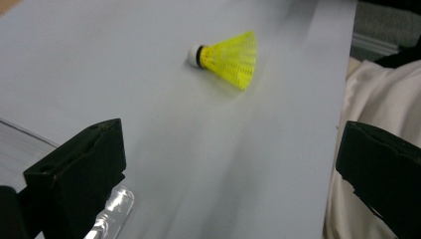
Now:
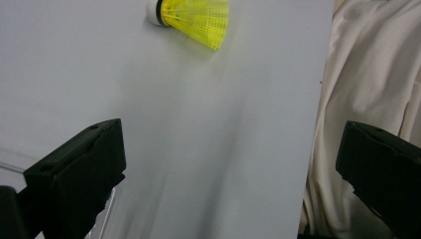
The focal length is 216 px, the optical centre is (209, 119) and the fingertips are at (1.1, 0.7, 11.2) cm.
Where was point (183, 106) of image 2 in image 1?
[207, 133]
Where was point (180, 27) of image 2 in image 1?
[214, 68]
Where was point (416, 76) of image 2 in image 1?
out of view
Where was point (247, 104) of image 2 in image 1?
[266, 138]
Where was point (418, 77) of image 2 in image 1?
out of view
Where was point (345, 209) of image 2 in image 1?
out of view
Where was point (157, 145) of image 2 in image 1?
[179, 164]
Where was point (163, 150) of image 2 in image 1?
[184, 169]
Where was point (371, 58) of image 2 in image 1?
[384, 111]
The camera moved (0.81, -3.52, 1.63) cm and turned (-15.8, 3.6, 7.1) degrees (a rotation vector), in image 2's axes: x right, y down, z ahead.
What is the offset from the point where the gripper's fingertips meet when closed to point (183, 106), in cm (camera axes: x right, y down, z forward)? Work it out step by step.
In image 1: (207, 133)
Lens distortion: small
With the camera's turn undone = (207, 133) rotated by (15.8, -3.6, -7.1) degrees = (191, 74)
Shift in y = 74 - 106 = -32 px
Pixels from centre = 74 - 119 = -45 px
Depth = (focal length * move down - pixels from centre * move ahead) / shift = (216 * (-3.52) - (-45) * 1.63) / (-32) = (-760.32 - (-73.35)) / (-32) = -686.97 / (-32) = 21.5 cm
Right of the camera = (x - centre x) * depth / focal length = (183 - 209) * 21.5 / 216 = -2.6 cm
Down from the camera = (y - centre y) * depth / focal length = (106 - 119) * 21.5 / 216 = -1.3 cm
Offset = (right, down, depth) - fingertips = (-2.6, -1.3, 21.5) - (1.1, 0.7, 11.2) = (-3.7, -2.0, 10.3) cm
Between the fingers? no
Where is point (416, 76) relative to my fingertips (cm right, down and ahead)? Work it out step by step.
In image 1: out of view, so can't triangulate
Depth: about 19.3 cm
Right of the camera: about 18.7 cm
Down from the camera: about -3.9 cm
Offset = (right, down, depth) - fingertips = (18.7, -3.9, 19.3) - (1.1, 0.7, 11.2) = (17.6, -4.6, 8.1) cm
Between the fingers? no
